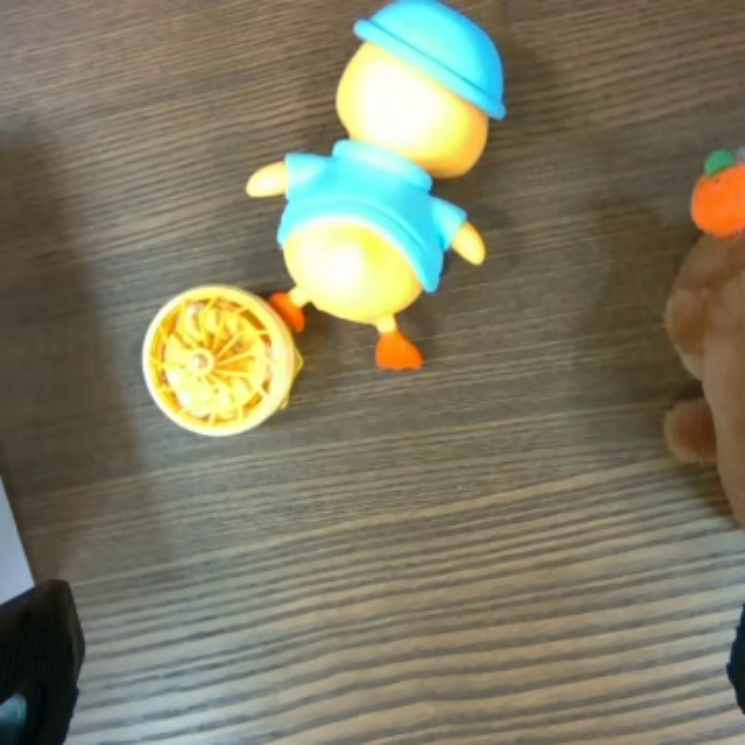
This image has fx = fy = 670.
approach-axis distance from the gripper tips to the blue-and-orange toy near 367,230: 12.5 cm.
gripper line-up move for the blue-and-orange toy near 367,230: Left: 1.6 cm and up: 2.6 cm.
